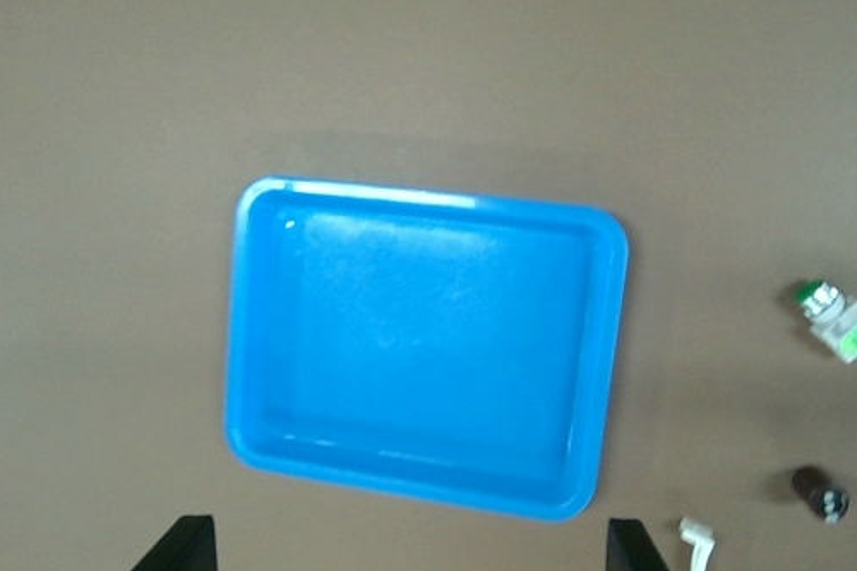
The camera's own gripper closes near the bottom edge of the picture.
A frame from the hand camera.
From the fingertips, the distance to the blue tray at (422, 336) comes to 42.6 centimeters.
